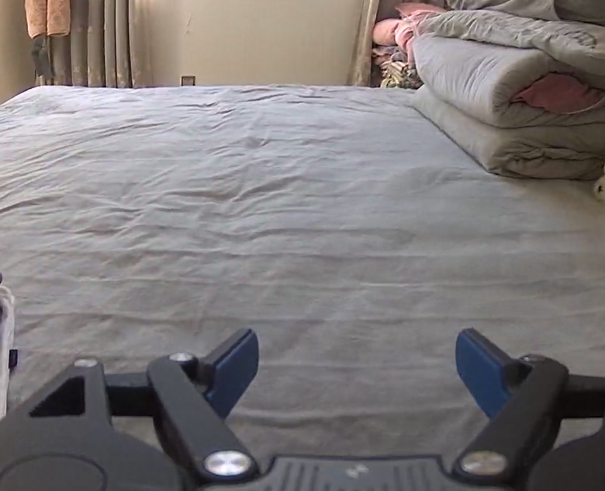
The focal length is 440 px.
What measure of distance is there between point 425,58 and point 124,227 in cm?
90.9

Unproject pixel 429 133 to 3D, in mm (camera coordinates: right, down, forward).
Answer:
(303, -269, 996)

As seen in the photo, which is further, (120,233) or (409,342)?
(120,233)

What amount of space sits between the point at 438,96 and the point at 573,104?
1.325ft

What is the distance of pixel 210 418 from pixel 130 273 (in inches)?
16.66

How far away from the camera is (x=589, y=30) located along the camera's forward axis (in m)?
0.609

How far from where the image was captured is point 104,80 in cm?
230.0

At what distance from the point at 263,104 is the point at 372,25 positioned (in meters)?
1.324

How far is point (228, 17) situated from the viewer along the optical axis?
2.288 m

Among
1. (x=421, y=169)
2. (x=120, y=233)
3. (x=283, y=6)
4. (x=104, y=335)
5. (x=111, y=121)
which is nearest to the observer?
(x=104, y=335)

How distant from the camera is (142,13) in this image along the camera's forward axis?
7.162ft

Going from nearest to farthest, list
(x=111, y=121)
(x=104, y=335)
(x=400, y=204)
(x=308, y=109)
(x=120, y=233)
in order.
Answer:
(x=104, y=335)
(x=120, y=233)
(x=400, y=204)
(x=111, y=121)
(x=308, y=109)

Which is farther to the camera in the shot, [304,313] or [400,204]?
[400,204]

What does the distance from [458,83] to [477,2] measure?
1.040 ft

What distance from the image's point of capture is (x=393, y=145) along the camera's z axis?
2.968 ft

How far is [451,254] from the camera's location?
1.682 feet

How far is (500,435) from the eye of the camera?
65 millimetres

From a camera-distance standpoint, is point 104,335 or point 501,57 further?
point 501,57

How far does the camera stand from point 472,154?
0.850m

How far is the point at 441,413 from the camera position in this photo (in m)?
0.302

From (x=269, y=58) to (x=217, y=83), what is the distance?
0.348 meters

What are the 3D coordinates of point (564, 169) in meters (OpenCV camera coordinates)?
(0.516, -0.151, 0.745)

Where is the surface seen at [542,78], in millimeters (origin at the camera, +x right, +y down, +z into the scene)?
(448, -318, 693)
